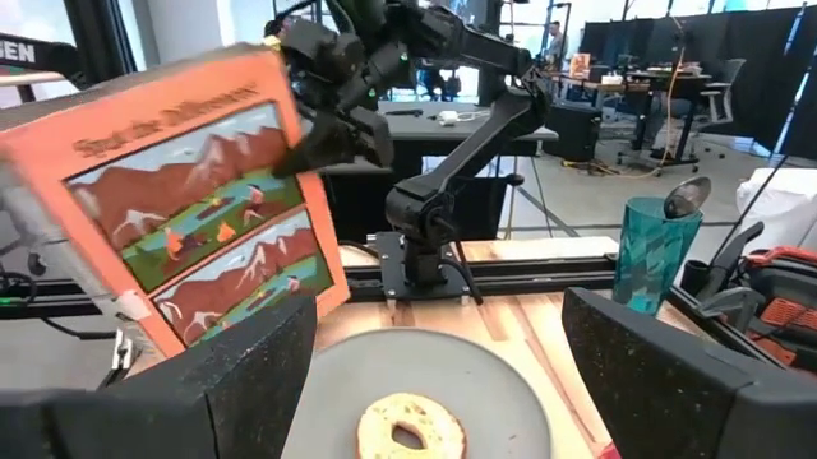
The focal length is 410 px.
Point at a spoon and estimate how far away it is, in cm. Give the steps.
Pixel: (683, 199)
Opposite edges: (678, 185), (698, 210)
Span in the image = √((698 - 678)² + (210 - 185)²) = 32 px
Physical span ≈ 4.2 cm
Depth = focal length × physical span / span in the image = 410 × 4.2 / 32 = 53.8 cm
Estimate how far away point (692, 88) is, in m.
3.913
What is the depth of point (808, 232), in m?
2.079
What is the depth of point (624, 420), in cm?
8.3
